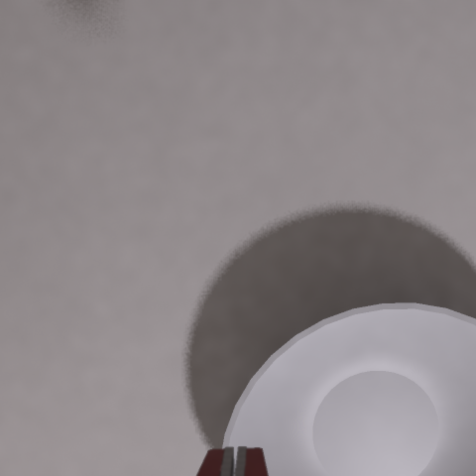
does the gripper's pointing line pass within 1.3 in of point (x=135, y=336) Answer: no
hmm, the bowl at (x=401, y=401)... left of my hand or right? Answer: right
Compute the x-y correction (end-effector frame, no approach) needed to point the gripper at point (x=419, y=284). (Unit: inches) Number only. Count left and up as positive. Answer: -3.9, 0.6
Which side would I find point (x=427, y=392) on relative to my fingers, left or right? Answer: right
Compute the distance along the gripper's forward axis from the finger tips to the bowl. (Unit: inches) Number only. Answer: 5.6
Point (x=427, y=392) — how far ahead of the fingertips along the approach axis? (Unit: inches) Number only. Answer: 5.6
